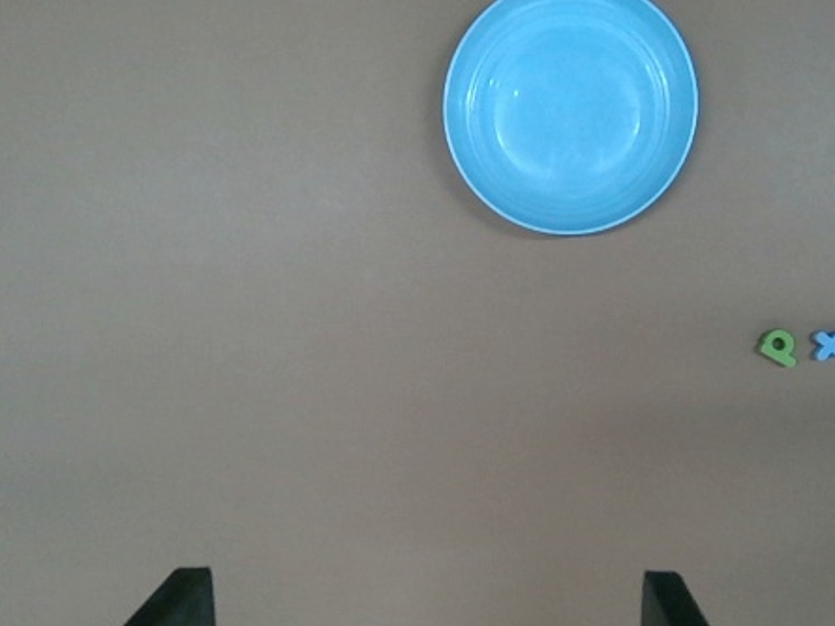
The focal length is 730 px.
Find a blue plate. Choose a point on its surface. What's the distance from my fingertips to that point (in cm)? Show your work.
Where the fingertips would meet: pixel (427, 612), depth: about 16.4 cm
Blue plate: pixel (573, 105), depth: about 58.9 cm
Ahead = object depth - fingertip depth = 58.9 - 16.4 = 42.5 cm
Right of the fingertips: about 9.1 cm
Down from the fingertips: about -25.1 cm
Straight-line distance = sqrt(ahead^2 + right^2 + down^2) = sqrt(42.5^2 + 9.1^2 + (-25.1)^2) = 50.2 cm
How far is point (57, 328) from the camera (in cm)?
64.0
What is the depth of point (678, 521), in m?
0.636
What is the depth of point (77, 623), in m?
0.676
